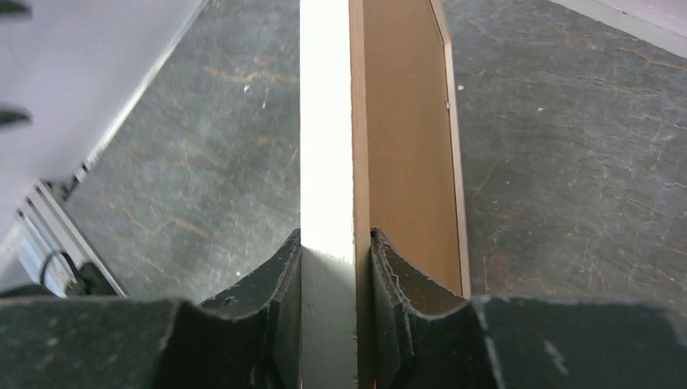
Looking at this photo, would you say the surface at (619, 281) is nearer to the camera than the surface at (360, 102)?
No.
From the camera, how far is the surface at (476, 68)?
45 cm.
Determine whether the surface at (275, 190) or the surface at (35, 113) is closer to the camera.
The surface at (275, 190).
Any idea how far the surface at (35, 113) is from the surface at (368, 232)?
73 cm.
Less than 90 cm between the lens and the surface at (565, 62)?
Yes.
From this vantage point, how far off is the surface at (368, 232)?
12 cm.
